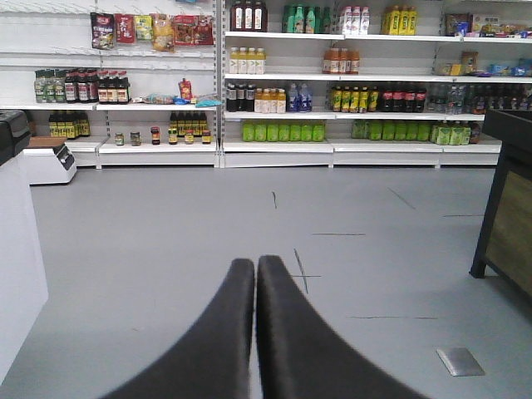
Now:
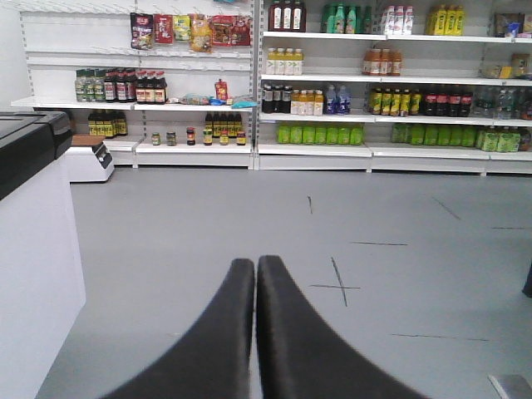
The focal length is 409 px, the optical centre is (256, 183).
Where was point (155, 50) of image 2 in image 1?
[117, 50]
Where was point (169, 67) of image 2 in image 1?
[131, 67]
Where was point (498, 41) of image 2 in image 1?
[448, 40]
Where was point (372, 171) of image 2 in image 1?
[334, 166]
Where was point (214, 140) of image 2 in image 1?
[179, 139]
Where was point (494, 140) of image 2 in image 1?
[446, 134]
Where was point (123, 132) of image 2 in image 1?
[85, 133]
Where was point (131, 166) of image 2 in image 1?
[95, 167]
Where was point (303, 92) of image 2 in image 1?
[266, 91]
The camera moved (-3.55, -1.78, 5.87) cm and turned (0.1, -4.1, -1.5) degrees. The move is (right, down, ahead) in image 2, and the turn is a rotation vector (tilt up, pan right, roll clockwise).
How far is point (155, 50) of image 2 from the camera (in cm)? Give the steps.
Same point in image 1: (117, 50)
Lens distortion: small
Without the rotation = (117, 50) rotated by (-0.1, 4.1, 1.5) degrees = (152, 50)
Shift in x = 152 - 155 = -3 px, too small to triangulate
Depth by eye ≈ 324.7 cm
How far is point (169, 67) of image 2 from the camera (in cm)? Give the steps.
Same point in image 1: (131, 67)
Lens distortion: small
Without the rotation = (131, 67) rotated by (-0.1, 4.1, 1.5) degrees = (165, 67)
Shift in x = 165 - 169 = -4 px, too small to triangulate
Depth by eye ≈ 331.5 cm
